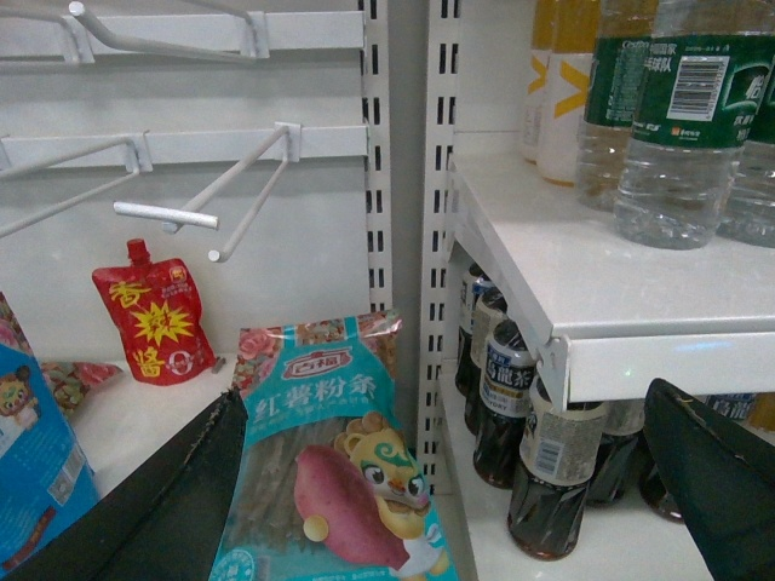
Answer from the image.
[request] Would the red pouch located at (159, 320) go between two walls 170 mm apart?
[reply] yes
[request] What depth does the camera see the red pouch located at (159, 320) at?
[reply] approximately 53.9 cm
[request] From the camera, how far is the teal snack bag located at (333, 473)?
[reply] approximately 39.2 cm
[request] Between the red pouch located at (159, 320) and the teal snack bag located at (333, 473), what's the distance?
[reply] approximately 28.6 cm
